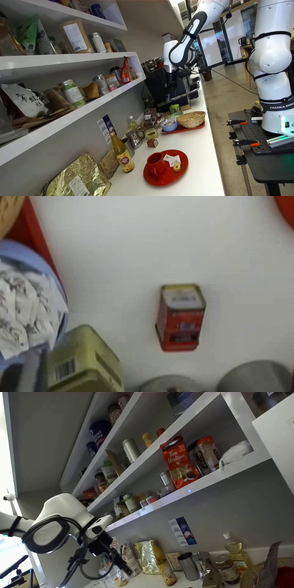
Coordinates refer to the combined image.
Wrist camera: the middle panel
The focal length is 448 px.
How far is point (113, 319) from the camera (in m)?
0.55
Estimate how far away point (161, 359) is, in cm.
60.0
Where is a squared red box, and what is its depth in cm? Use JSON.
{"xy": [180, 318], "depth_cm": 50.1}
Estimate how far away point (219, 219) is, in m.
0.47
